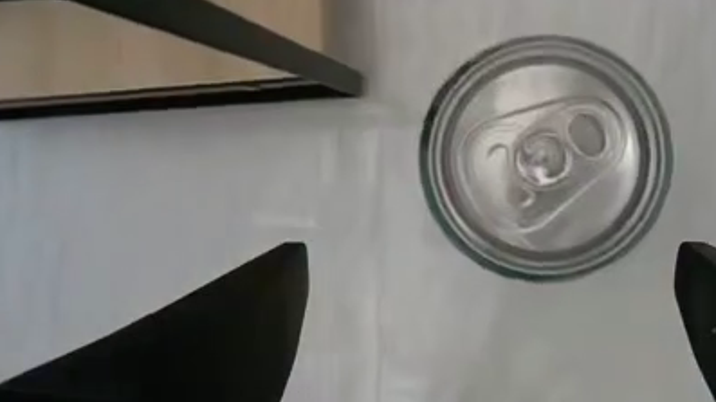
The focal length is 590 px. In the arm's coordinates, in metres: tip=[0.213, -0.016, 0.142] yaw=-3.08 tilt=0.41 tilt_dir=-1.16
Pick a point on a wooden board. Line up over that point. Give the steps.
Wooden board: pixel (44, 49)
Going straight down, the gripper lands at: (506, 218)
Offset right in the picture ≈ -0.184 m
Offset up in the picture ≈ 0.070 m
Picture right, in the arm's axes = (cos(yaw), sin(yaw)) = (cos(-3.08), sin(-3.08)) = (-0.998, -0.062)
Picture up, in the arm's axes = (-sin(yaw), cos(yaw)) = (0.062, -0.998)
Move = offset right × picture right + offset up × picture up = -0.184 × (-0.998, -0.062) + 0.070 × (0.062, -0.998) = (0.188, -0.058) m
Target = tip + move = (0.213, -0.016) + (0.188, -0.058) = (0.401, -0.074) m
Distance to move = √(0.188² + (-0.058)²) = 0.197 m
Lined up before the move (within 0.02 m)? 0.197 ≥ 0.02, so no
